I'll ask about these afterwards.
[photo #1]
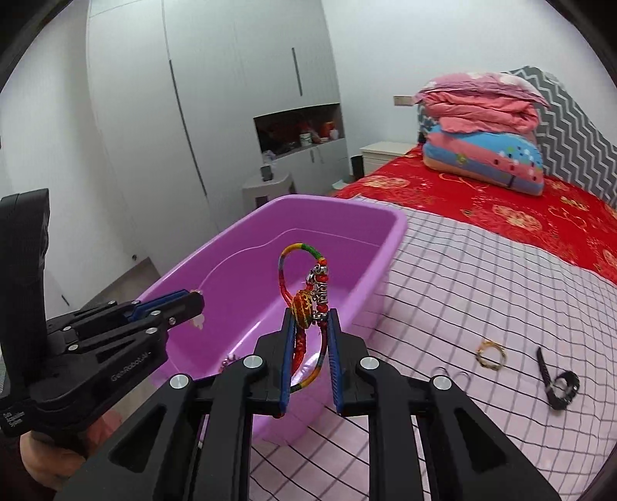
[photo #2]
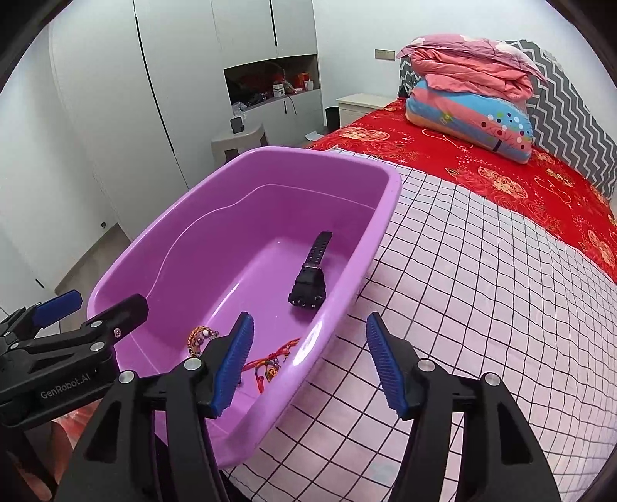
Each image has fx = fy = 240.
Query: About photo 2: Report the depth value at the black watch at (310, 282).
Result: 0.32 m
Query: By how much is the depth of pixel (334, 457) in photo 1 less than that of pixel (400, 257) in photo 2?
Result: 0.18 m
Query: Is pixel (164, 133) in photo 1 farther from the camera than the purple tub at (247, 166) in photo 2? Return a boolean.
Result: true
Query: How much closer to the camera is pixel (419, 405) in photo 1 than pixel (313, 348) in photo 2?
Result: 0.08 m
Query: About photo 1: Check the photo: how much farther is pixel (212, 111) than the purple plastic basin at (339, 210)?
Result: 0.83 m
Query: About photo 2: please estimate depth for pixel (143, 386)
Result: 0.07 m
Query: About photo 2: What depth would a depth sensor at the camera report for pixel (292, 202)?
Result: 0.39 m
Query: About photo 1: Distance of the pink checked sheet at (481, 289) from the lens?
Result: 0.40 m
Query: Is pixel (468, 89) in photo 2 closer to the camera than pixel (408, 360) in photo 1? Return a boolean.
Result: false
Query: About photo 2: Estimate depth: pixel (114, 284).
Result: 0.21 m
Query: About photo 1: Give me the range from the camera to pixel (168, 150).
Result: 1.13 m
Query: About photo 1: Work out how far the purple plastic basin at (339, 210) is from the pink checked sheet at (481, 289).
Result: 0.34 m
